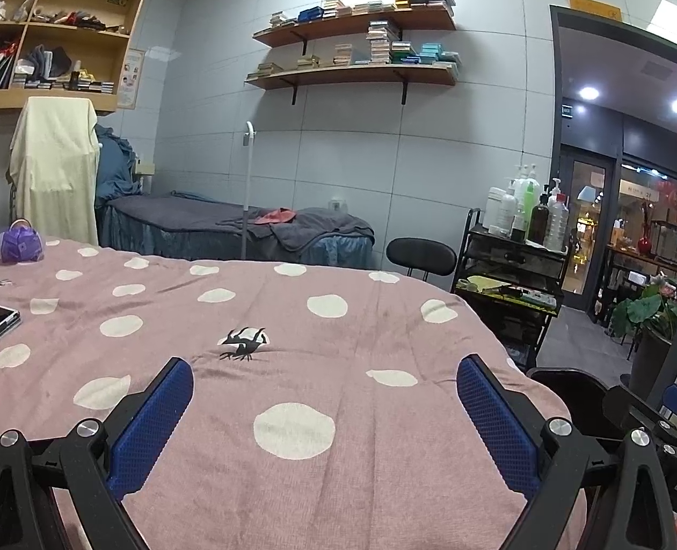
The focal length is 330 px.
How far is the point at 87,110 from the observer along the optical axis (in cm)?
114.4

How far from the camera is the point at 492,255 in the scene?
36.81 inches

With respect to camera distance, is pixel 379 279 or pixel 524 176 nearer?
pixel 379 279

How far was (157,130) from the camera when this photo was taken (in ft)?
8.354

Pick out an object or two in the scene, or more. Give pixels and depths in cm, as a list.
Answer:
- polka-dot bed cover (304, 486): 19.5 cm

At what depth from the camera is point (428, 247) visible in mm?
1320

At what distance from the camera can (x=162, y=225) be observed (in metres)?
1.364

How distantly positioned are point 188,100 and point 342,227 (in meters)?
2.018

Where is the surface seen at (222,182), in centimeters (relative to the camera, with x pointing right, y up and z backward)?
(-81.0, 64.7, -214.9)

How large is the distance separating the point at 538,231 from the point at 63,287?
1.265m

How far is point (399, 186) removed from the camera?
1.527 metres

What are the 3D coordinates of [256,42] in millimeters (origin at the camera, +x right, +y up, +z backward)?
(-553, 1602, -1810)

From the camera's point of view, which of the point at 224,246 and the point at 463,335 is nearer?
the point at 463,335

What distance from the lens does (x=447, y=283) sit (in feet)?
4.501

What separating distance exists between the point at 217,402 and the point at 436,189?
54.76 inches

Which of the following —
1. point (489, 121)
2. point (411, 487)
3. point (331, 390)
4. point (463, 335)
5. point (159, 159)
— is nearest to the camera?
point (411, 487)

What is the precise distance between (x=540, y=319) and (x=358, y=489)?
93.5 cm

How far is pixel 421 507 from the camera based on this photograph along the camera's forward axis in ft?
0.573
